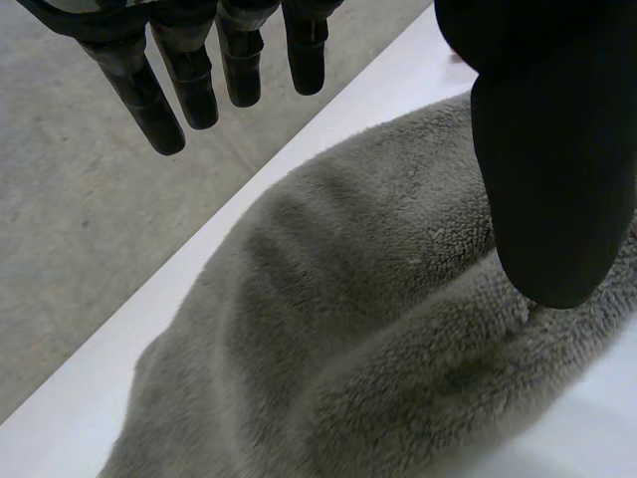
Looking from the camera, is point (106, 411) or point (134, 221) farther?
point (134, 221)

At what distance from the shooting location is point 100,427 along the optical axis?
0.340 m

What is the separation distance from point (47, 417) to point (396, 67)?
0.607m

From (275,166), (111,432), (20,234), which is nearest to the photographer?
(111,432)

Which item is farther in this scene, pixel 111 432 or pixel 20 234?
pixel 20 234

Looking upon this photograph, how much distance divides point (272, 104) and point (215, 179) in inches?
5.57

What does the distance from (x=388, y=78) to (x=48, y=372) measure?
575 mm

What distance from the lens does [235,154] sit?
549 millimetres

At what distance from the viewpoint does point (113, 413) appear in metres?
0.342

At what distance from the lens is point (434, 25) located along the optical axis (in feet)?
1.976

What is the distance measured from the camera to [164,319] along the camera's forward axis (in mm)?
400

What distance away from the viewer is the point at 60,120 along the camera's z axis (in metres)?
0.430

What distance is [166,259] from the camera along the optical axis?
512 mm

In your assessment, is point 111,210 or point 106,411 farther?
point 111,210

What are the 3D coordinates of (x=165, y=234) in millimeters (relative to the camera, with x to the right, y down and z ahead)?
(-201, -10, 510)

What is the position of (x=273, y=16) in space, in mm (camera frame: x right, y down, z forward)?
(-66, -321, 552)

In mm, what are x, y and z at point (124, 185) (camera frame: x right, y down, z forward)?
(-238, -69, 475)

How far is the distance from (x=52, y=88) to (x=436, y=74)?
436mm

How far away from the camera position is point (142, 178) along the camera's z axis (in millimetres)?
485

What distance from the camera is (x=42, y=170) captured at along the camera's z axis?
427mm

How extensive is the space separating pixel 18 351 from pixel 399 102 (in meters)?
0.527

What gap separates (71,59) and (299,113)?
0.974 ft

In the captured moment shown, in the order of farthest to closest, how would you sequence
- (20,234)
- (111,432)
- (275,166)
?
(275,166), (20,234), (111,432)
